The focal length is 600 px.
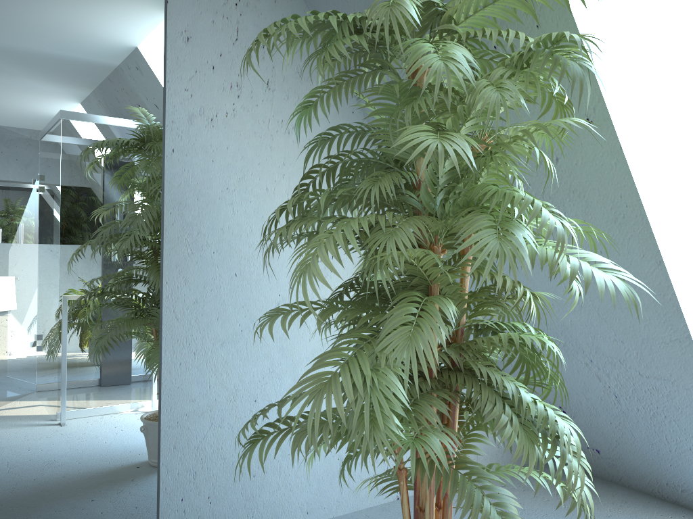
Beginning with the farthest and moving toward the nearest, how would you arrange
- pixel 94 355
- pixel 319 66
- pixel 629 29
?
pixel 94 355 → pixel 629 29 → pixel 319 66

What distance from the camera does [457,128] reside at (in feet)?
4.62

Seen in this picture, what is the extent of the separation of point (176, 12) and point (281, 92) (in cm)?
50

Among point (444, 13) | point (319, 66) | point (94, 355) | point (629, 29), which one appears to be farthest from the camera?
point (94, 355)

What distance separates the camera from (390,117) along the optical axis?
4.77ft

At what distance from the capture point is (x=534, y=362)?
5.06 feet

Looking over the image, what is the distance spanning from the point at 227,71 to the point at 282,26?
1047 millimetres

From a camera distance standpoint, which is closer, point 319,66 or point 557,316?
point 319,66

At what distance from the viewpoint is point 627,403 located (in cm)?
266

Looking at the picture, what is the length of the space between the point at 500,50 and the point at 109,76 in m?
1.35

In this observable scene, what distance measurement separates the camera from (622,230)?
6.91 feet

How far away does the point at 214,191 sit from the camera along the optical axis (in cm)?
232

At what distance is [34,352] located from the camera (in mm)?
1990

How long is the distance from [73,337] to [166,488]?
66cm

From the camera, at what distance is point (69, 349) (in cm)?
205

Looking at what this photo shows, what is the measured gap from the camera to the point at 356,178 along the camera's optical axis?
181 centimetres

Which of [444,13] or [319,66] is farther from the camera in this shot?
[444,13]

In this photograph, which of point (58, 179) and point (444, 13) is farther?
point (58, 179)

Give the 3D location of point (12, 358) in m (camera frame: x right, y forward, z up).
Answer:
(-1.09, 1.95, -0.32)

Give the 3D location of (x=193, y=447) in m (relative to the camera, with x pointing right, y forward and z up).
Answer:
(-0.58, 2.29, -0.72)

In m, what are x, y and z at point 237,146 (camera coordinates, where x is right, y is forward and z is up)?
(-0.43, 2.37, 0.44)

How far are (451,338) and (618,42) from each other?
111cm

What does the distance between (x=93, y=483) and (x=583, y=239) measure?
1.82 meters
